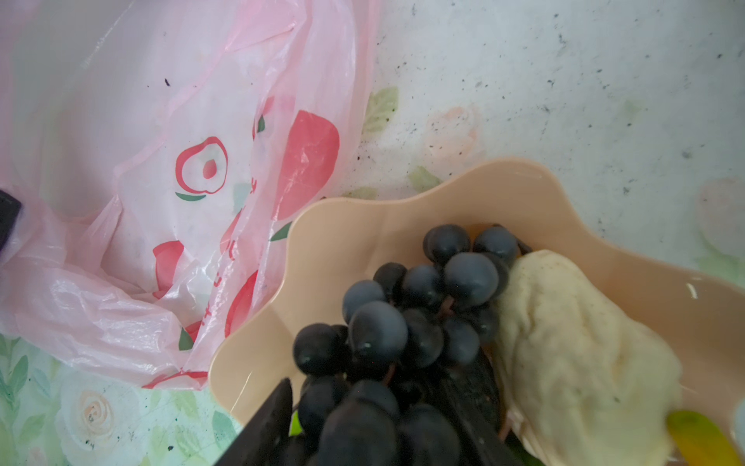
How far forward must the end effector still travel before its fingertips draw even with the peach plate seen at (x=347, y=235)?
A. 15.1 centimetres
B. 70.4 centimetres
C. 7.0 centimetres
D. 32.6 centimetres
C. 7.0 centimetres
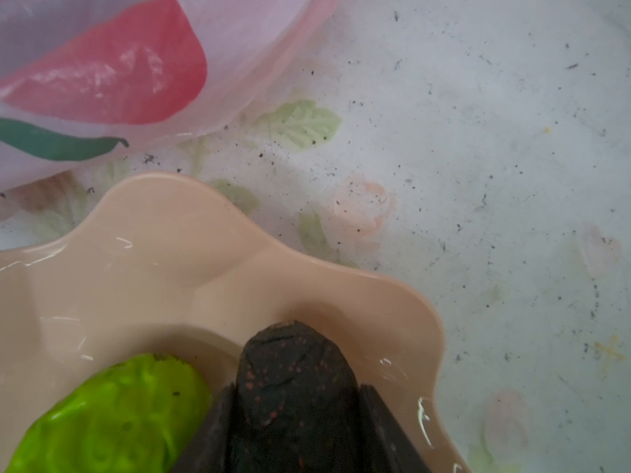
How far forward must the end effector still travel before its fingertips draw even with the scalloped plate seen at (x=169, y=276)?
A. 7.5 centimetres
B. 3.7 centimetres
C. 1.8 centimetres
B. 3.7 centimetres
